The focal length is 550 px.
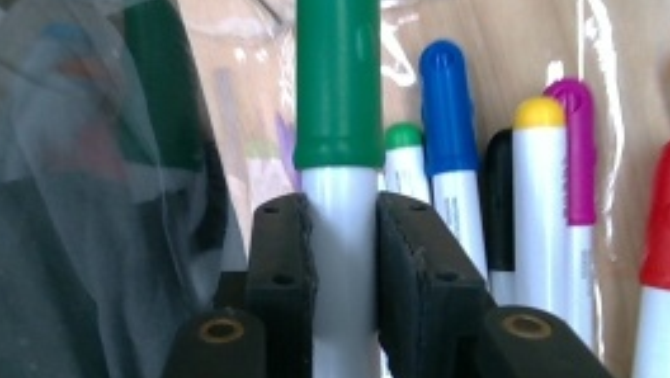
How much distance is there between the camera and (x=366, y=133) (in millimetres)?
112

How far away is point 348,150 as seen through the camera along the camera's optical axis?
10.9cm

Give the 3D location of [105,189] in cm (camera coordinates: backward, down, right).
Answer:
(-26.3, 0.0, -11.3)

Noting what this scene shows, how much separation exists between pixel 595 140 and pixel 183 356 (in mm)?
168

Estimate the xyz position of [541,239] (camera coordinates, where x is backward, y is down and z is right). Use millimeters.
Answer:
(-178, 16, 64)

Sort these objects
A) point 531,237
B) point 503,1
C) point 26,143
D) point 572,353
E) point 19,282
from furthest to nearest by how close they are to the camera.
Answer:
point 26,143, point 19,282, point 503,1, point 531,237, point 572,353

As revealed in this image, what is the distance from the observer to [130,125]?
28.2 centimetres

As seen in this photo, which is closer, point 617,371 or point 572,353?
point 572,353

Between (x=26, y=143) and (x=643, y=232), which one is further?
(x=26, y=143)

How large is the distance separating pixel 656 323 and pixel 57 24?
0.320 metres

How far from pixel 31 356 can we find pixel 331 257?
0.633ft

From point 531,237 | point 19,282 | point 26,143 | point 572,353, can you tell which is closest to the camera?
point 572,353

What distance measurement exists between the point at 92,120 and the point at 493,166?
0.663 ft

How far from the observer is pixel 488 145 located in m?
0.188

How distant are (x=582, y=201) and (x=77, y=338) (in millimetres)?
213

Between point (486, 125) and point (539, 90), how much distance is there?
21 millimetres

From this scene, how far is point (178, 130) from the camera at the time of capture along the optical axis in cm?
27.9

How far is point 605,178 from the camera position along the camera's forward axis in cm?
19.1

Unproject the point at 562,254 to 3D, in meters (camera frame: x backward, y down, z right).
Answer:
(-0.178, 0.021, 0.071)

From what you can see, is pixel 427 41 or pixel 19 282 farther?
pixel 19 282

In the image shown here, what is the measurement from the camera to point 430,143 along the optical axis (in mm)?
188

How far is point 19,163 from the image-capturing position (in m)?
0.261

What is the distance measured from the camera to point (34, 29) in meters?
0.307
